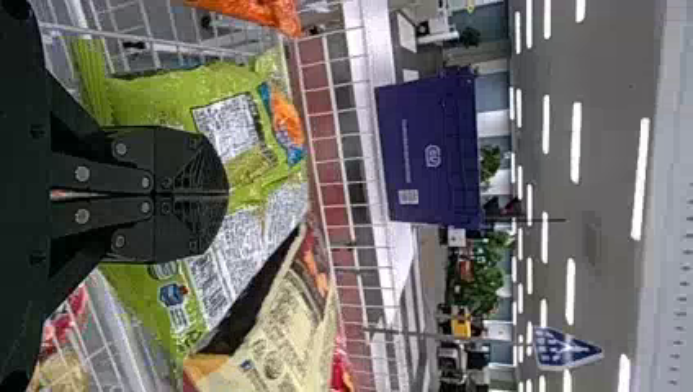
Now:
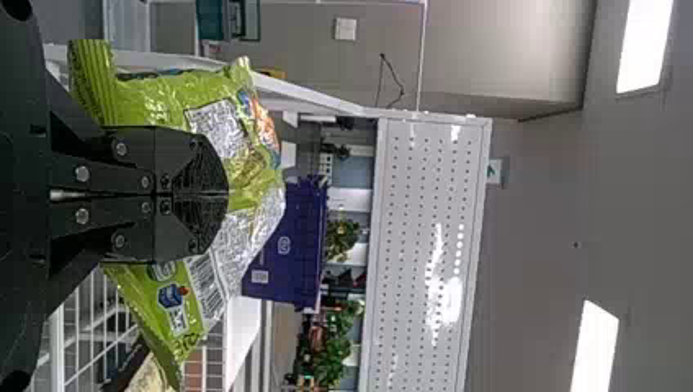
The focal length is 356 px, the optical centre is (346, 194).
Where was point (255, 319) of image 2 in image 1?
[408, 247]
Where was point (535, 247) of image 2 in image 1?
out of view
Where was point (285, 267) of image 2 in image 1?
[437, 182]
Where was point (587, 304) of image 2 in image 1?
out of view
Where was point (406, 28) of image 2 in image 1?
out of view
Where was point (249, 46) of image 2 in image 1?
out of view
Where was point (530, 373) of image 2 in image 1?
out of view
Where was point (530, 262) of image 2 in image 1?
out of view
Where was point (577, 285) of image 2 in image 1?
out of view
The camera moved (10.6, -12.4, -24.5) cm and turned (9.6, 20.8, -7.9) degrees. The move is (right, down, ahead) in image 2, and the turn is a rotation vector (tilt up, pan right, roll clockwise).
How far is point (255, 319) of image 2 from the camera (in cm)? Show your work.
Match in image 1: (408, 247)
Lens distortion: small
Without the rotation = (408, 247) rotated by (-9.6, -20.8, 7.9) degrees = (265, 311)
Shift in x = 265 − 255 = 10 px
Pixels from centre = 265 − 346 = -81 px
Depth = (focal length × move right − pixels from centre × move ahead) / shift = (356 × 10.6 − (-81) × (-24.5)) / 10 = (3773.6 − 1984.5) / 10 = 1789.1 / 10 = 178.9 cm
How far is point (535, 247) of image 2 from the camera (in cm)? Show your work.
Match in image 1: out of view, so can't triangulate
Depth by eye ≈ 266.2 cm
